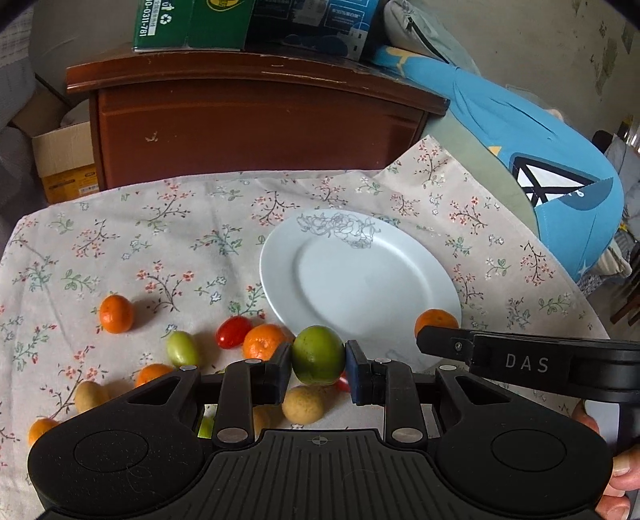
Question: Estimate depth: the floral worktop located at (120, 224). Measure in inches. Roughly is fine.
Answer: 10 inches.

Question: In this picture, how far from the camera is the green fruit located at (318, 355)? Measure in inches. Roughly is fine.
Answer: 5 inches.

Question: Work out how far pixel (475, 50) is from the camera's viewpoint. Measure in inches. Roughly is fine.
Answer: 26 inches.

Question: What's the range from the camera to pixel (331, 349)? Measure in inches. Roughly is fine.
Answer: 5 inches.

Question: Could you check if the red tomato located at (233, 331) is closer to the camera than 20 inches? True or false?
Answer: True.

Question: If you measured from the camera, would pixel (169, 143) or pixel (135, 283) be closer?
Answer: Pixel (135, 283).

